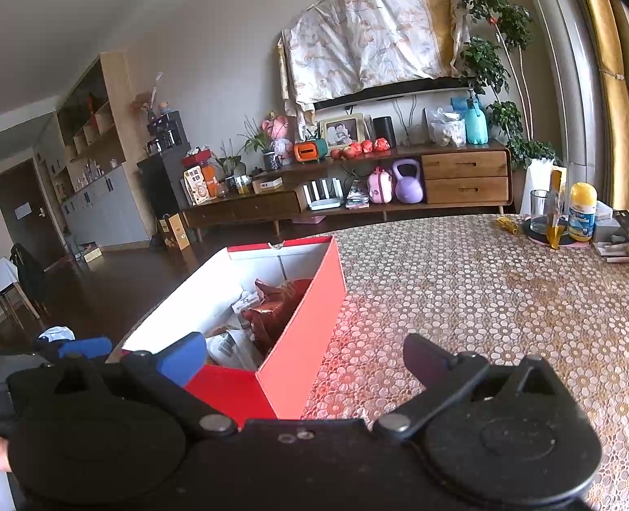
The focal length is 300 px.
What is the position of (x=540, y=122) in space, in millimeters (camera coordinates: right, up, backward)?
(1282, 761, -1246)

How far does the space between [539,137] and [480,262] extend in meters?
1.463

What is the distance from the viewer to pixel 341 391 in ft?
1.062

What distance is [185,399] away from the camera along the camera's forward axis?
6.3 cm

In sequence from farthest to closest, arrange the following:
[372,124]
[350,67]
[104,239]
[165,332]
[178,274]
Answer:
[104,239] > [178,274] > [372,124] > [350,67] > [165,332]

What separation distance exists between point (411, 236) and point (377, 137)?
1378mm

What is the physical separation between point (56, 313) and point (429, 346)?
326.7 cm

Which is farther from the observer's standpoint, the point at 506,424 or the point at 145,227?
the point at 145,227

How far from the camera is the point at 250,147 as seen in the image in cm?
224.2

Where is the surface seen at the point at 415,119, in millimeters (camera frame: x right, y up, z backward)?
(643, 869, -1729)

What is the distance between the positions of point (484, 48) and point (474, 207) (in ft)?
3.042

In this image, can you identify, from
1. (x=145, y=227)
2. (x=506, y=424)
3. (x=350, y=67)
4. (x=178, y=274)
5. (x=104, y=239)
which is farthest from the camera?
(x=104, y=239)

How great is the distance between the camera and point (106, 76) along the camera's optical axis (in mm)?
2102

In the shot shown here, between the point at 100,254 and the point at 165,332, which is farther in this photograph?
the point at 100,254

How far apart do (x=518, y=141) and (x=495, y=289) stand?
138.1cm

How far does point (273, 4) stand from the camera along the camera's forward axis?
158.8 centimetres

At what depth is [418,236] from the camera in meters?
0.625

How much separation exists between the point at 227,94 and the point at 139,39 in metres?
1.340

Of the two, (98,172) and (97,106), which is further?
(98,172)

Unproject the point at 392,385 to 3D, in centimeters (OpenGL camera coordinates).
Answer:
(8.8, -14.5, -31.2)

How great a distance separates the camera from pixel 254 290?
0.551 m

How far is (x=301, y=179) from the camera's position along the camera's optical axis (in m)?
2.022

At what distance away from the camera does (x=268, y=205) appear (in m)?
2.094
